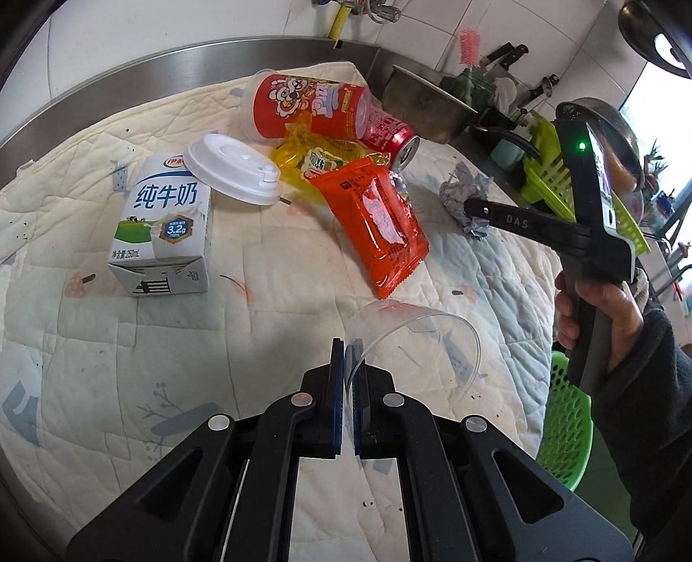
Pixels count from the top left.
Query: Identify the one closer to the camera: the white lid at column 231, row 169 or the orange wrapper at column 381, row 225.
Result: The white lid.
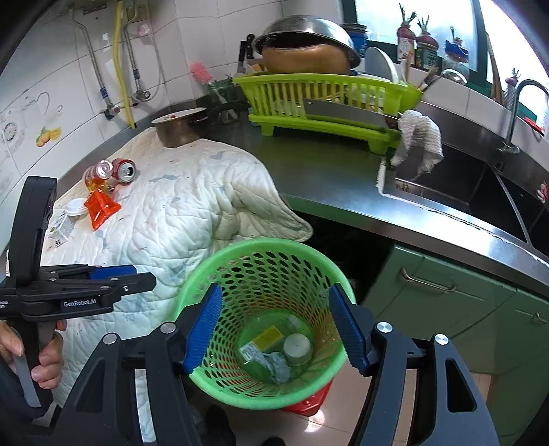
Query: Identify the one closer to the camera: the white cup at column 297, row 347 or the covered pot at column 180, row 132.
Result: The white cup.
